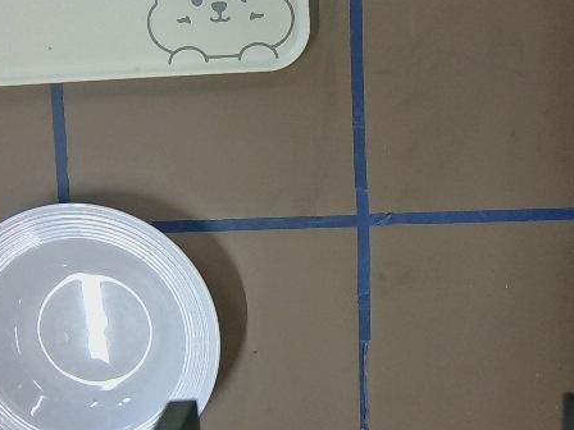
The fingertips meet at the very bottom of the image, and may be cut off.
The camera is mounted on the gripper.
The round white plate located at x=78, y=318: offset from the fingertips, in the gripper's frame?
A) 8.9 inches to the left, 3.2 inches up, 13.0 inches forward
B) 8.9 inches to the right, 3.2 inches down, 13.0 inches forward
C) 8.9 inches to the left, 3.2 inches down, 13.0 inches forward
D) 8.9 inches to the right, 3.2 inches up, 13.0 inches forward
C)
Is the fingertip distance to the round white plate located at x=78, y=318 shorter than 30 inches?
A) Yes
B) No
A)
